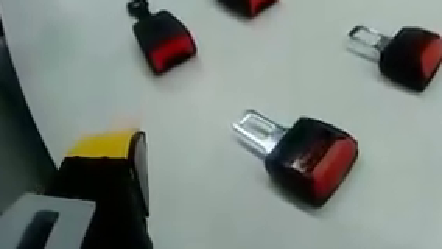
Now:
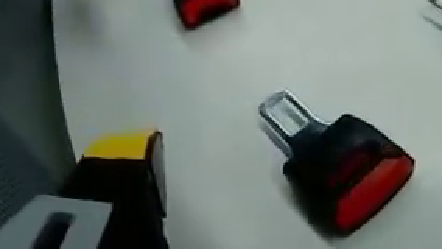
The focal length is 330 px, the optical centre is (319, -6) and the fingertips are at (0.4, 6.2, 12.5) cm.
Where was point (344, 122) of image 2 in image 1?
[302, 123]
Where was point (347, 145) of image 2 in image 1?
[308, 137]
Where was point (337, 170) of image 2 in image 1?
[304, 156]
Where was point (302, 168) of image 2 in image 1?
[278, 160]
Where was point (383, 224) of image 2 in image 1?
[344, 194]
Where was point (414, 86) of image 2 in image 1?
[346, 97]
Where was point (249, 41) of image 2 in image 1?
[210, 81]
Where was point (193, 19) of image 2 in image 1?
[160, 66]
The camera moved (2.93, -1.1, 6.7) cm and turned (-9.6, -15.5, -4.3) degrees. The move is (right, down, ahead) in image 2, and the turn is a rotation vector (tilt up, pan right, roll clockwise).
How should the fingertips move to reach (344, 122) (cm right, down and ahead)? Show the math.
Same point in image 1: (302, 123)
Lens distortion: small
With the camera's turn undone = (302, 123) rotated by (9.6, 15.5, 4.3) degrees = (384, 66)
Parallax in y = 66 - 122 = -56 px
Pixels from centre = 66 - (-6) = 72 px
Depth = (focal length · move down - pixels from centre · move ahead) / parallax = (330 · (-1.1) - 72 · 6.7) / (-56) = (-363 - 482.4) / (-56) = -845.4 / (-56) = 15.1 cm
Right of the camera ≈ 1.2 cm
Down from the camera ≈ 6.2 cm
Offset = (right, down, depth) - fingertips = (1.2, 6.2, 15.1) - (0.4, 6.2, 12.5) = (0.8, 0.0, 2.6) cm
Would the fingertips close on that exact spot? no
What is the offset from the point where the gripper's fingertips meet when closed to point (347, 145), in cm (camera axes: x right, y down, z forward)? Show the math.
Same point in image 1: (308, 137)
Lens distortion: significant, but it mostly cancels in the depth
With the camera's turn undone = (308, 137) rotated by (9.6, 15.5, 4.3) degrees = (388, 80)
Parallax in y = 80 - 145 = -65 px
Pixels from centre = 80 - (-6) = 86 px
Depth = (focal length · move down - pixels from centre · move ahead) / parallax = (330 · (-1.1) - 86 · 6.7) / (-65) = (-363 - 576.2) / (-65) = -939.2 / (-65) = 14.4 cm
Right of the camera ≈ 1.3 cm
Down from the camera ≈ 7.1 cm
Offset = (right, down, depth) - fingertips = (1.3, 7.1, 14.4) - (0.4, 6.2, 12.5) = (0.9, 0.9, 1.9) cm
Would the fingertips close on that exact spot? no
